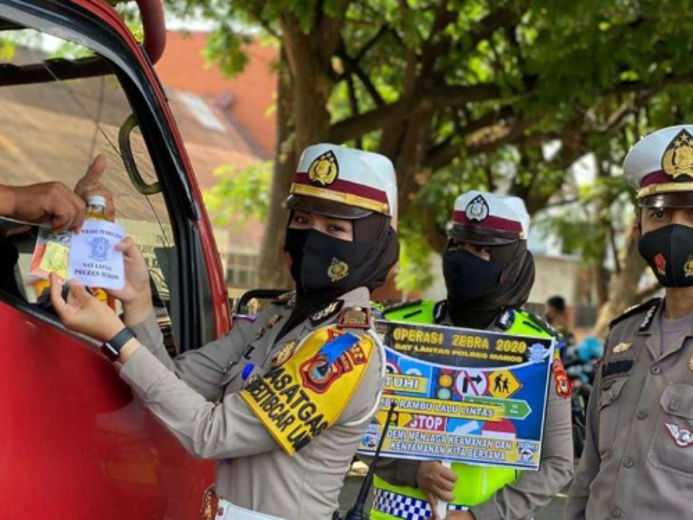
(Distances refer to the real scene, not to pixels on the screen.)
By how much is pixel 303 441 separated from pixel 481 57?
923cm

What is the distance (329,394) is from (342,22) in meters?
7.67

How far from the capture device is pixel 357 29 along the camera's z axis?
39.2ft

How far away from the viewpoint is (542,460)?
3465mm

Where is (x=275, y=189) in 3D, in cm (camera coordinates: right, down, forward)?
(-65, -64, 1020)

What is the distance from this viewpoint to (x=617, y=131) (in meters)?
13.0

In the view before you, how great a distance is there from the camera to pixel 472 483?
3406mm

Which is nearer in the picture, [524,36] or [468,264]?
[468,264]

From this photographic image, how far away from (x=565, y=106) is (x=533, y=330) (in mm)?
6326

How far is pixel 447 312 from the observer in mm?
3808

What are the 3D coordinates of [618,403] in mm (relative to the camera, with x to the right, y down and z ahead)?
(724, 382, 2975)

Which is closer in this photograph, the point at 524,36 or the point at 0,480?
the point at 0,480

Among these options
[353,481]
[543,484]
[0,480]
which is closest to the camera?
[0,480]

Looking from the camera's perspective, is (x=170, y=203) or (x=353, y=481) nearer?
(x=170, y=203)

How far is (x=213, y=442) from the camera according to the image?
241cm

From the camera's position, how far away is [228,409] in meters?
2.45

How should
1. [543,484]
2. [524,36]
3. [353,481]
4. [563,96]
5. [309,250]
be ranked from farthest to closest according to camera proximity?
[524,36] > [563,96] > [353,481] > [543,484] > [309,250]

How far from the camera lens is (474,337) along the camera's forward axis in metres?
3.18

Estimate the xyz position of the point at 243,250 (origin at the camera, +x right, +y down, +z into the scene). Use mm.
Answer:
(-2323, -204, 25133)

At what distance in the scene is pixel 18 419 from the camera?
2.18m

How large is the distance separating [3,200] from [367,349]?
868 millimetres

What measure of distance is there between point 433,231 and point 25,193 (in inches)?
500

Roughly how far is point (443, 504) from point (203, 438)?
1193mm
